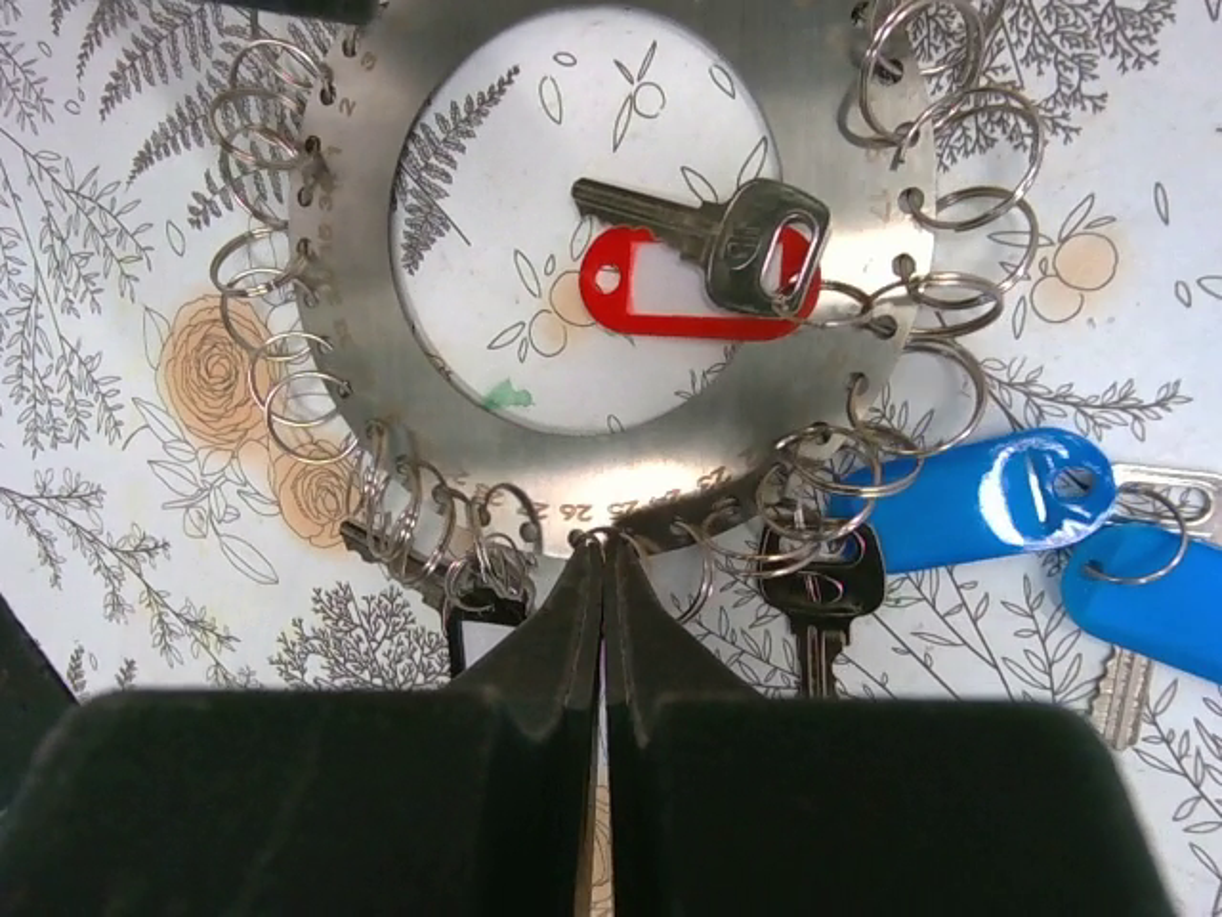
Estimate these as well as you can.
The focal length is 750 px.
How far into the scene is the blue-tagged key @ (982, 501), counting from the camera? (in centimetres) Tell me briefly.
Relative to the camera, the blue-tagged key @ (982, 501) sits at a depth of 13.5cm.

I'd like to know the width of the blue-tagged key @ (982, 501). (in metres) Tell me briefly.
To grasp the blue-tagged key @ (982, 501), the gripper must open about 0.021m.

